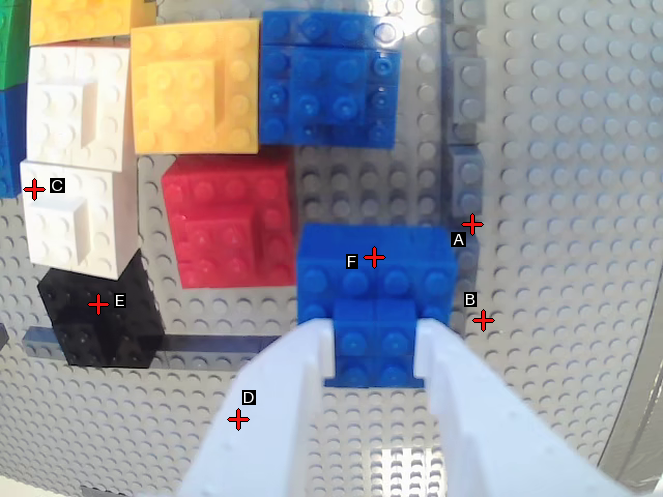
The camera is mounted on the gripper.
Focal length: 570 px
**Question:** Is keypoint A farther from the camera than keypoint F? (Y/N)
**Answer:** Y

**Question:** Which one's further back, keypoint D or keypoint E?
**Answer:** keypoint E

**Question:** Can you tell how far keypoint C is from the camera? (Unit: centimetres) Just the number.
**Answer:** 13.1

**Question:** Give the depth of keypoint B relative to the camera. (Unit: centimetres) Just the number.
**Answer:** 18.0

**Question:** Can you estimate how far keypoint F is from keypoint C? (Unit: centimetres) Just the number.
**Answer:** 9.6

